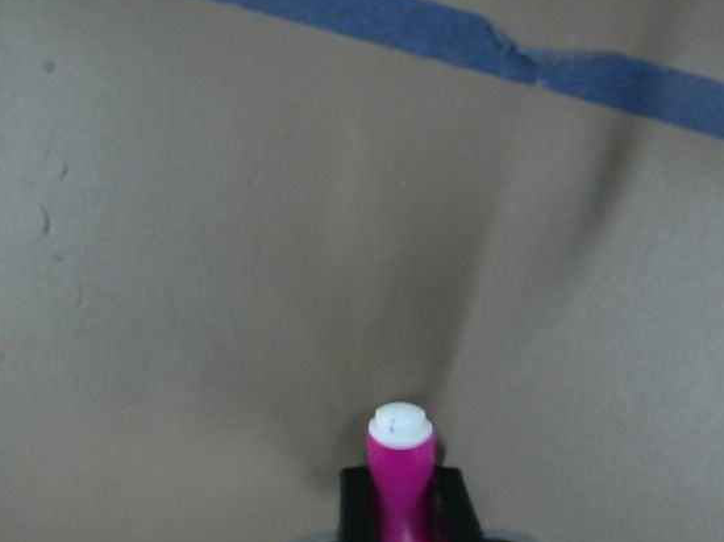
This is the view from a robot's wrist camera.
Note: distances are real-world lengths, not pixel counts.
1. How far is the spot at pixel (x=508, y=496) located from the spot at pixel (x=211, y=465)? A rough figure will do.
8 centimetres
2. depth from camera for the spot at pixel (x=25, y=138)
A rough figure will do.
13 centimetres
3. Tell me how far into the scene the spot at pixel (x=211, y=465) sits, measured from the camera. A rough figure will do.
16 centimetres
4. For this image, determine the depth of the spot at pixel (x=508, y=496). A rough figure will do.
16 centimetres
5. Find the depth of the spot at pixel (x=321, y=476). A rough figure will do.
16 centimetres
6. What depth would a depth sensor at the camera report for the spot at pixel (x=292, y=361)? A rough figure will do.
15 centimetres
